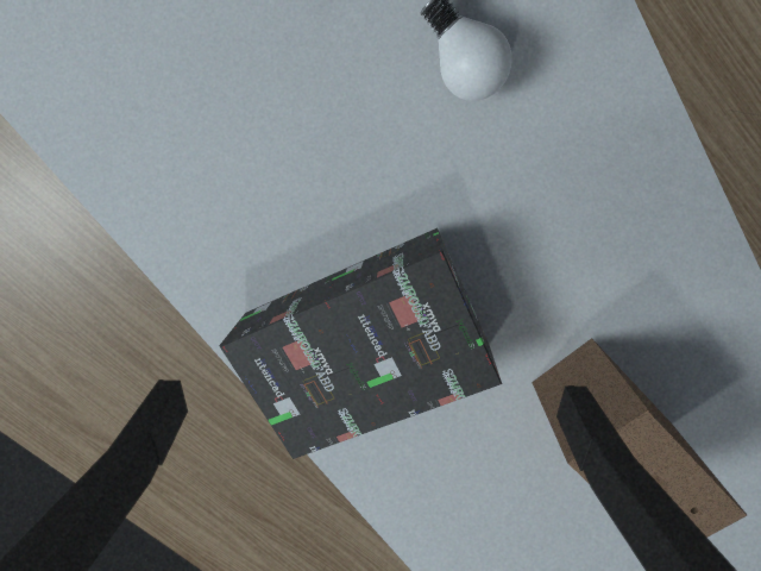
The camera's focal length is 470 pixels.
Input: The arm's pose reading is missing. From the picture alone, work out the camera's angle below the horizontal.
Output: around 69 degrees
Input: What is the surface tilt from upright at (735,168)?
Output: around 90 degrees
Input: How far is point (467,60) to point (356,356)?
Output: around 15 cm
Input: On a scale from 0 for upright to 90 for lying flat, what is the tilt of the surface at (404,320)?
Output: around 90 degrees
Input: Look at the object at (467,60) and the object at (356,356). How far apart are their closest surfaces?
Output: around 7 cm
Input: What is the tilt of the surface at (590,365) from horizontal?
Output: around 90 degrees
